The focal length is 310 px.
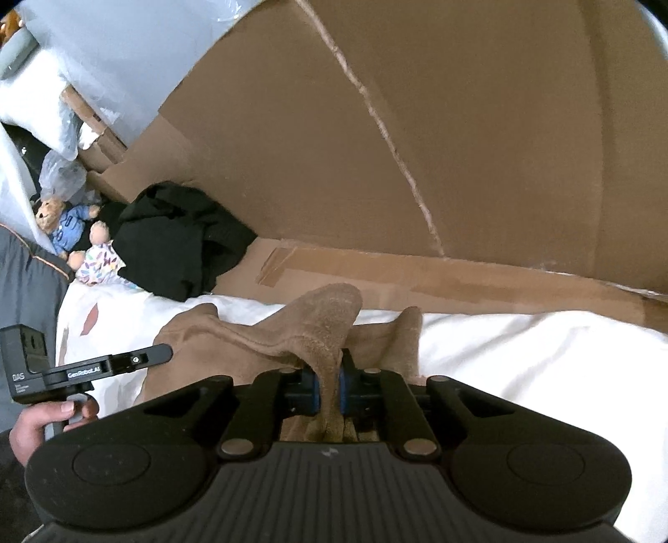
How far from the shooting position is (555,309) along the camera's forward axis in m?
0.164

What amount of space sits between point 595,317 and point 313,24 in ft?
0.689

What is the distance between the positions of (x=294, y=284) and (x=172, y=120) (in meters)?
0.215

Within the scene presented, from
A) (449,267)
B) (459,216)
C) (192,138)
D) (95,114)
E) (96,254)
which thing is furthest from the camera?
(96,254)

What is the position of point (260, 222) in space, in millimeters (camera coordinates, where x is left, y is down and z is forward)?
(91, -76, 376)

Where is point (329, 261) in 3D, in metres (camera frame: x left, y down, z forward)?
(0.004, -0.022, 0.311)

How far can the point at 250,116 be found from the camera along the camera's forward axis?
0.653 ft

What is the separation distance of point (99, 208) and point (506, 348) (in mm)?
932

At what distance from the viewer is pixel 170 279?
38.2 centimetres

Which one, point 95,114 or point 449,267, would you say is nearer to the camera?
point 449,267

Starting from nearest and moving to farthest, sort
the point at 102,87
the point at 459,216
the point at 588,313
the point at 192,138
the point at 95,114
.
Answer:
the point at 588,313 → the point at 459,216 → the point at 192,138 → the point at 102,87 → the point at 95,114

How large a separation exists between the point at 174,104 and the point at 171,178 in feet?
0.746

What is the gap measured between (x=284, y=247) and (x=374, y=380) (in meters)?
0.294

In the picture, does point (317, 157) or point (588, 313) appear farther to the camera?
point (317, 157)

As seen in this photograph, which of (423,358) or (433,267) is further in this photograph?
(433,267)

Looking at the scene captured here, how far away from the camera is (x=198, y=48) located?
0.225 meters

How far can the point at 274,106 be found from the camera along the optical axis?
178 mm

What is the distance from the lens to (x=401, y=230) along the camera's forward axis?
0.235m

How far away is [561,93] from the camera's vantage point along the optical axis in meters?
0.081

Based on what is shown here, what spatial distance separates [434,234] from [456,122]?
0.101 m

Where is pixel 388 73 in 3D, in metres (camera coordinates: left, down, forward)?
(-0.027, -0.101, 0.123)

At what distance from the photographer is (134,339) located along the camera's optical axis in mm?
405

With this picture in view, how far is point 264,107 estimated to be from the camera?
0.184 metres
